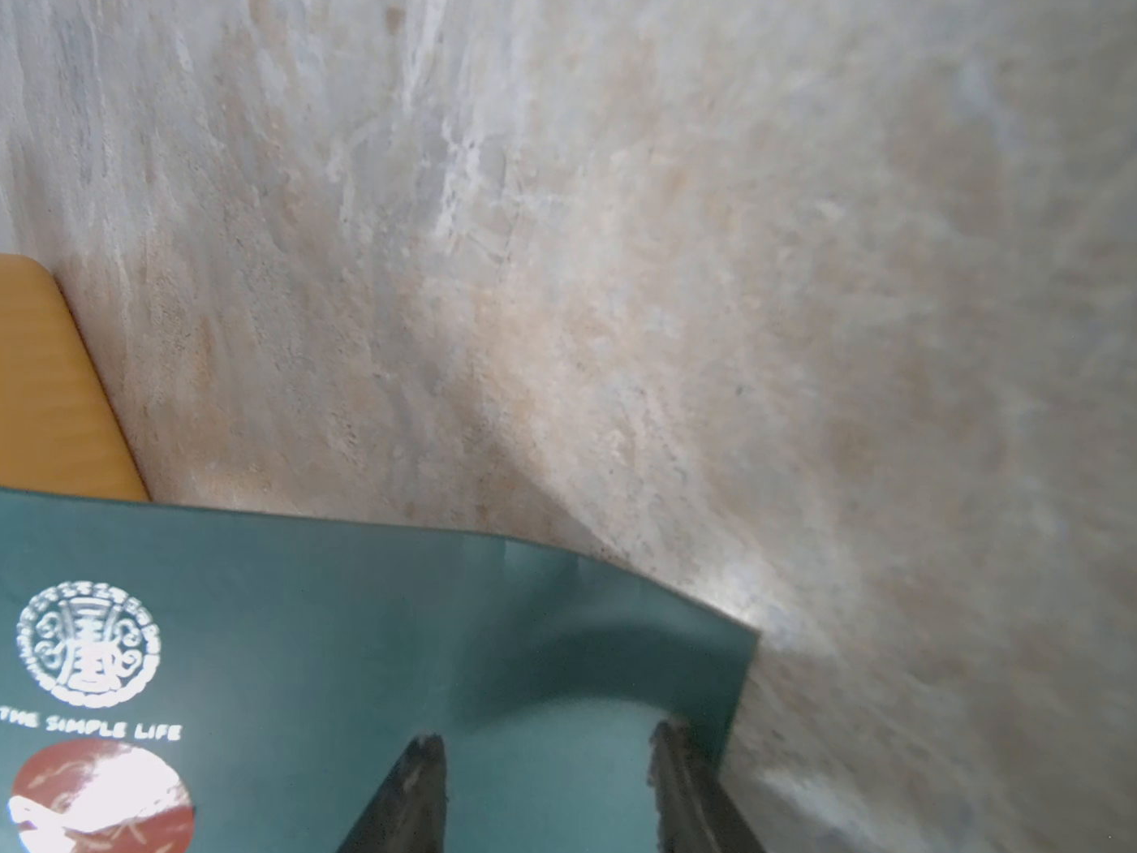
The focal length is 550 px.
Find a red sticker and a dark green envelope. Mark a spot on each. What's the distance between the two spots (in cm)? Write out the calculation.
Red sticker: pixel (101, 807), depth ~ 12.4 cm
Dark green envelope: pixel (263, 645), depth ~ 11.6 cm
Offset in the image plane ~ 5.6 cm
Depth offset = 12.4 - 11.6 = 0.8 cm
Distance = sqrt(offset in the image plane**2 + depth offset**2) = sqrt(5.6**2 + 0.8**2) = 5.7 cm
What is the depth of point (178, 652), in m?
0.116
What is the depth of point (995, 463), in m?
0.059
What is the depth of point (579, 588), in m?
0.099
